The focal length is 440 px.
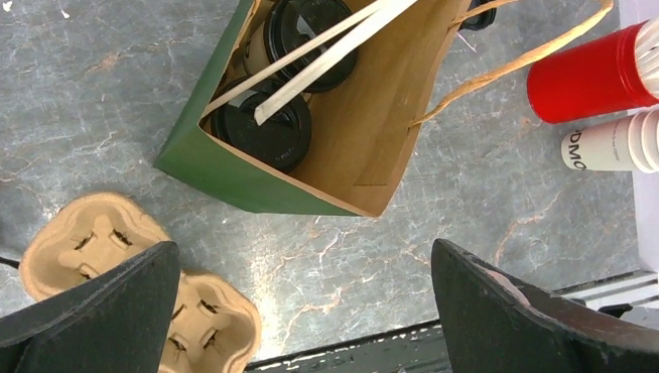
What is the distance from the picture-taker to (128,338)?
0.103 m

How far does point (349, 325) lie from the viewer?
0.534 meters

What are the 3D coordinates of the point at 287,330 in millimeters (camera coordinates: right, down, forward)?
(-49, 167, 500)

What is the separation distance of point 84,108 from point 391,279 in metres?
0.404

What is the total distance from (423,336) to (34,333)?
56.8 centimetres

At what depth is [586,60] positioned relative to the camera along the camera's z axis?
1.994 feet

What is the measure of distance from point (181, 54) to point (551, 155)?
1.878 ft

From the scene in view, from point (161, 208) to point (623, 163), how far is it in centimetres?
62.2

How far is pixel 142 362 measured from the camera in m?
0.111

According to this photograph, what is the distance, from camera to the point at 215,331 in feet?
1.409

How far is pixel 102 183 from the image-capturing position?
1.386 ft

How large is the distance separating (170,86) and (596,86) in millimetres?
545

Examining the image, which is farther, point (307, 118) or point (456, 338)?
point (307, 118)

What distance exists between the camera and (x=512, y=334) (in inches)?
3.57

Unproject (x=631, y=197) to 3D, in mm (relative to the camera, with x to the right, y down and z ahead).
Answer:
(533, 19, 791)

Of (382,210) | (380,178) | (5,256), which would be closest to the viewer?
(382,210)

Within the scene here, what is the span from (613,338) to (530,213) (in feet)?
2.176

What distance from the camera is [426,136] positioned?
1.964ft

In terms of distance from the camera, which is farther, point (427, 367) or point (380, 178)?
point (427, 367)

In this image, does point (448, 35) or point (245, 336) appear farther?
point (245, 336)

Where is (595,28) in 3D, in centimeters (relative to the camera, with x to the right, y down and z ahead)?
(45.2, -26.9, 76.5)

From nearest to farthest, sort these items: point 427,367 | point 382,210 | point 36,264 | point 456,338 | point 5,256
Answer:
point 456,338 → point 382,210 → point 36,264 → point 5,256 → point 427,367

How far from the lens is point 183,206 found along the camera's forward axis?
455 mm
